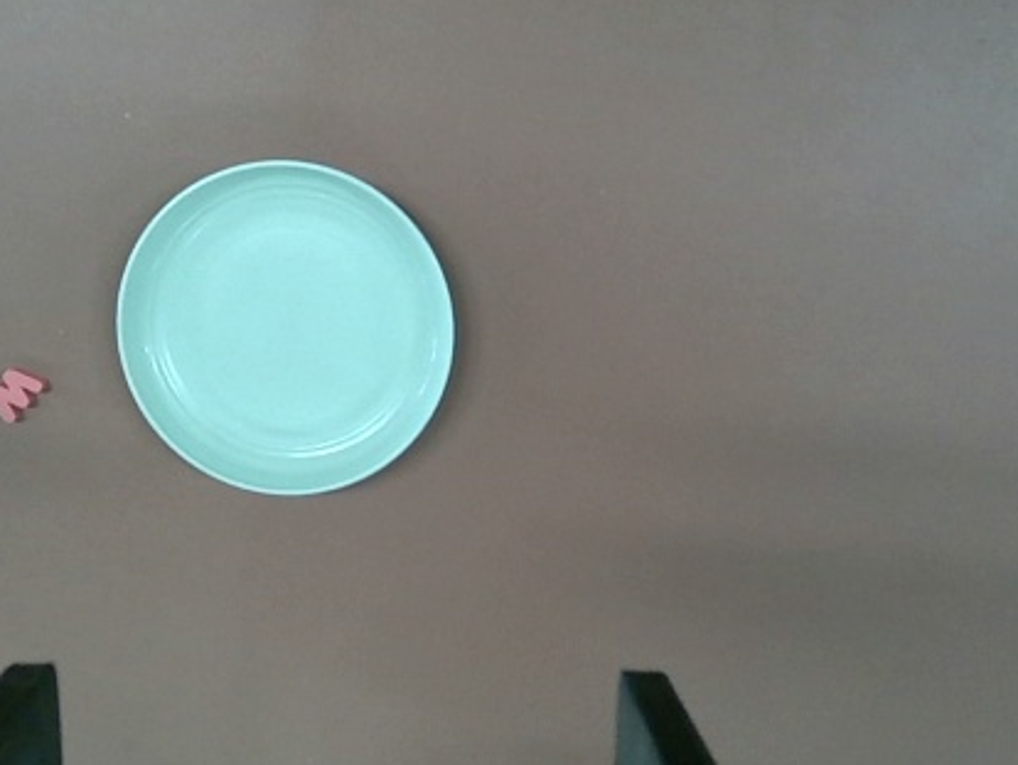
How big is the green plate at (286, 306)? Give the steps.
Physical size ≈ 19.8 cm
Opposite edges: (119, 327), (453, 327)
Apparent size = 453 - 119 = 334 px
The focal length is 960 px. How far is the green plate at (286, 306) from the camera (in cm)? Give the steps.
Distance = focal length · physical size / apparent size = 960 · 19.8 / 334 = 56.9 cm
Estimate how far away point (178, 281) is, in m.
0.572
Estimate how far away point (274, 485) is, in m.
0.583
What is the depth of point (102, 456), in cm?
60.7
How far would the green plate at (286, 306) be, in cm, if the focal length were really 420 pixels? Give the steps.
Distance = focal length · physical size / apparent size = 420 · 19.8 / 334 = 24.9 cm
